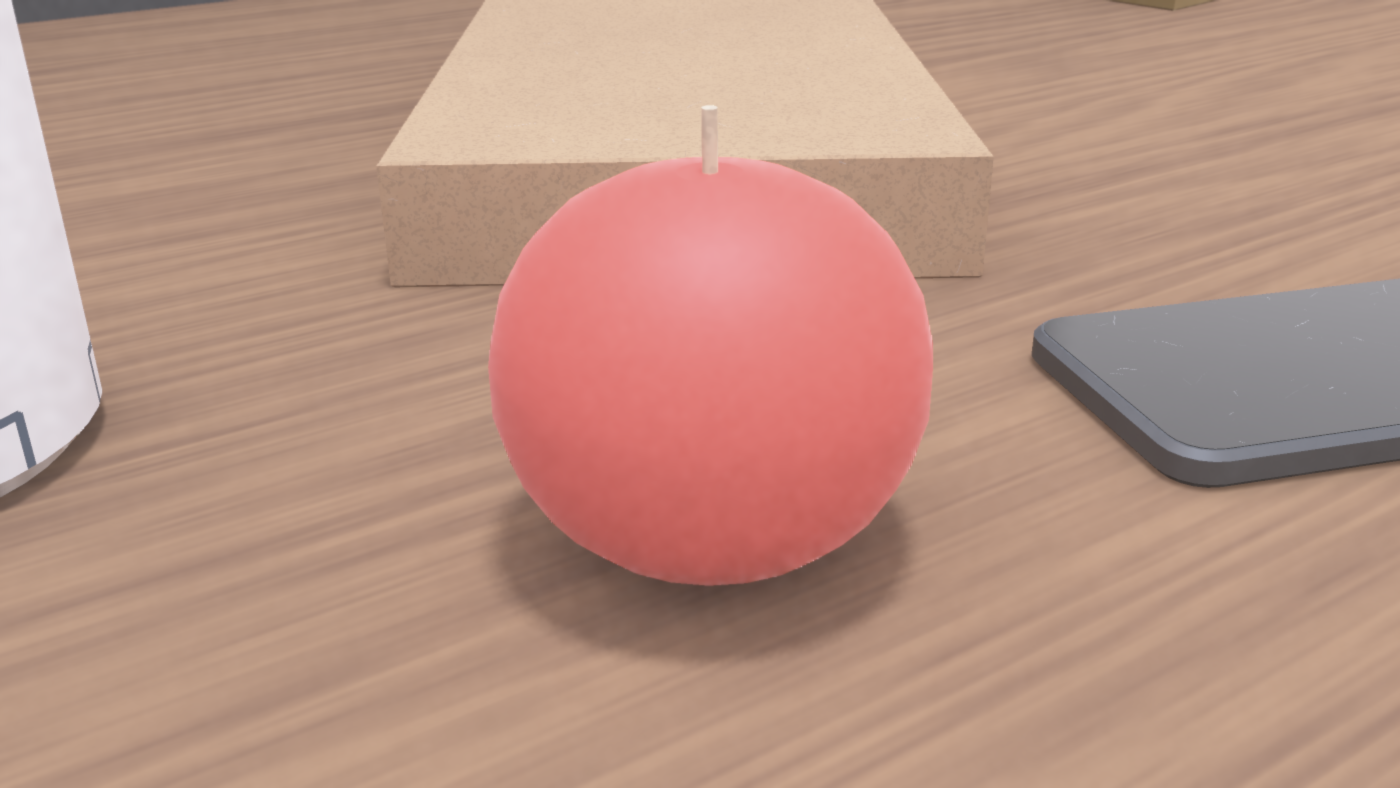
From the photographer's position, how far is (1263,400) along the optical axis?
0.878 ft

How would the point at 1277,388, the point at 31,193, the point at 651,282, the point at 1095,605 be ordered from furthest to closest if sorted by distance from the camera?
the point at 1277,388 > the point at 31,193 > the point at 1095,605 > the point at 651,282

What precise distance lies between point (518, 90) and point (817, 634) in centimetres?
23.7

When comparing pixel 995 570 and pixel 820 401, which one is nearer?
pixel 820 401

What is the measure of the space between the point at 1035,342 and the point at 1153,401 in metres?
0.038

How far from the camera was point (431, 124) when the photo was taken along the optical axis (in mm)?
364

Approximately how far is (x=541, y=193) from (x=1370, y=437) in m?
0.197

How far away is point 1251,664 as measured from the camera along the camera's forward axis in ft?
0.675

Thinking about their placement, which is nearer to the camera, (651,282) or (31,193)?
(651,282)

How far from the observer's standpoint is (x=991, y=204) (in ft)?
1.327

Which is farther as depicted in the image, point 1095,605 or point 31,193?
point 31,193

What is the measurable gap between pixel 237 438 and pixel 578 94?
0.165 meters

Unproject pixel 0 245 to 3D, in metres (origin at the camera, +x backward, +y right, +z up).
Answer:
(-0.238, -0.125, 0.027)

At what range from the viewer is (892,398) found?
199 mm

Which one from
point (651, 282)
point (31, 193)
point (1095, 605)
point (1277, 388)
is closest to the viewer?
point (651, 282)

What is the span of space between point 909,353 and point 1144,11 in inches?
21.45

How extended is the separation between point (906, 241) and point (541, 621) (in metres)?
0.169

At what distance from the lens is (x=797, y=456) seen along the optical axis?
7.54 inches

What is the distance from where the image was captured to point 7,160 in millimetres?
238

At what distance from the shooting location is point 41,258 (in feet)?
0.819

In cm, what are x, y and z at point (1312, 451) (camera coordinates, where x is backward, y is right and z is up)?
(-25.3, 11.7, -1.1)

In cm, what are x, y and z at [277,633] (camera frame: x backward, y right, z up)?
(-21.5, -6.8, -3.9)

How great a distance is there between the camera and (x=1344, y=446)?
25.5cm
